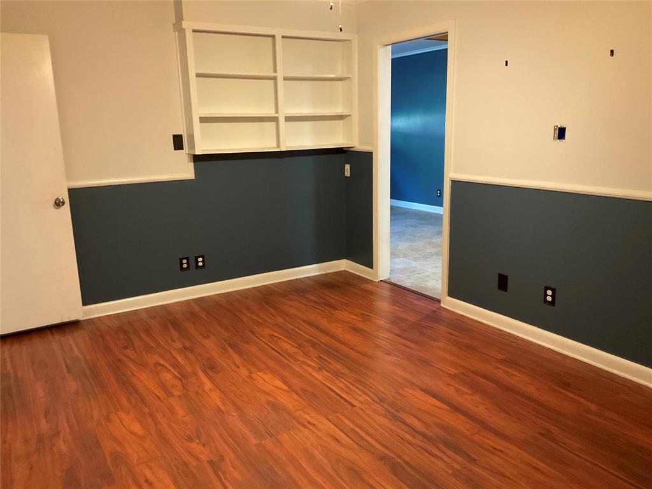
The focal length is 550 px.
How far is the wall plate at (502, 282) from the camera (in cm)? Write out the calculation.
Opposite edges: (503, 273), (502, 291)
Real span ≈ 12.5 cm
Span in the image = √((503 - 502)² + (291 - 273)²) = 18 px
Depth = focal length × real span / span in the image = 550 × 12.5 / 18 = 381.9 cm
